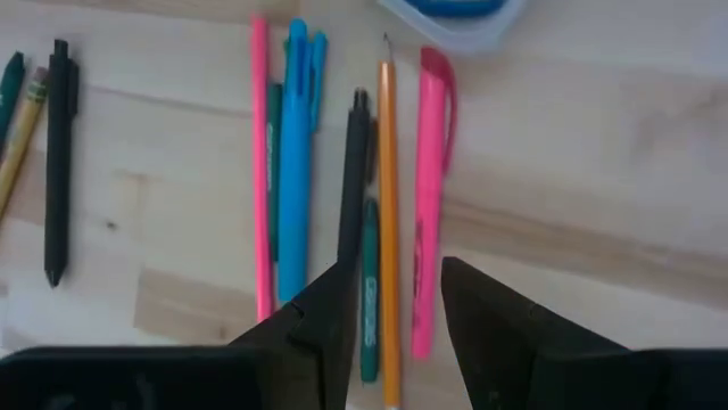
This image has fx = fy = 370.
Suppose a hand presses on the camera-view left side of the pink pen at (258, 40) and shoves it sideways; will the pink pen at (258, 40) go toward the gripper or away from the gripper? Answer in JSON.
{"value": "toward the gripper"}
If someone meant to list the blue pen at (307, 52) and the black pen at (64, 68) from right to left but mistakenly went left to right, which would they name first, the blue pen at (307, 52) or the black pen at (64, 68)? Answer in JSON.
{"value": "the black pen"}
If the pink pen at (258, 40) and the black pen at (64, 68) got mixed up and traded places, where would the pink pen at (258, 40) sit relative to the black pen at (64, 68) afterward, left or right? Answer in JSON.
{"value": "left"}
